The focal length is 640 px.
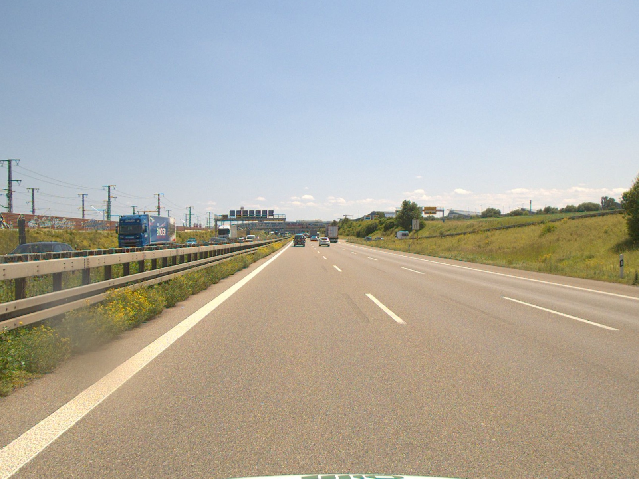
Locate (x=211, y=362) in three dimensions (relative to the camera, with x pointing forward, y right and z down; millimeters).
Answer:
(7924, -1331, 1436)

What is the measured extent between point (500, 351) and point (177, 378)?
441 centimetres

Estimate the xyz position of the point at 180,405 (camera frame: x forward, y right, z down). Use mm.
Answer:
(5891, -1267, 1444)

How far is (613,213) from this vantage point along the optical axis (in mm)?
50828

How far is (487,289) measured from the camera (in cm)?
2013

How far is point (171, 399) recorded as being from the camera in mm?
6052

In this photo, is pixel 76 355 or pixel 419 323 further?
pixel 419 323

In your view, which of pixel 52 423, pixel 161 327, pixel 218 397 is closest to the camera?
pixel 52 423

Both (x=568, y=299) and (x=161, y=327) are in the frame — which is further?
(x=568, y=299)

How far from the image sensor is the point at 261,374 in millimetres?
7180

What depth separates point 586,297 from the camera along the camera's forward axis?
17573 millimetres

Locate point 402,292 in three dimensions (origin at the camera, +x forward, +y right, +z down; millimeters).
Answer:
(18486, 2380, 1442)

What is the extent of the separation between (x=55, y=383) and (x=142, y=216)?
59.0m

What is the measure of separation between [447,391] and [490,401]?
47 cm

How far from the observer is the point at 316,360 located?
8099 mm

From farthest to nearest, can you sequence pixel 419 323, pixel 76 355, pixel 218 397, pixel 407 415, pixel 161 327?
pixel 419 323, pixel 161 327, pixel 76 355, pixel 218 397, pixel 407 415

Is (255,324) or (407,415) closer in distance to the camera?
(407,415)

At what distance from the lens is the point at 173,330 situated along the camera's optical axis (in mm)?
10525

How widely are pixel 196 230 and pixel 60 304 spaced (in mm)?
18521

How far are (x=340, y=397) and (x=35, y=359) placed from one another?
3.43 metres

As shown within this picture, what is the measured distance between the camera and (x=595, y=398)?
625cm

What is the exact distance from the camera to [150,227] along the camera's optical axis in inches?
2510

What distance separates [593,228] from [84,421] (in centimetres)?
5198
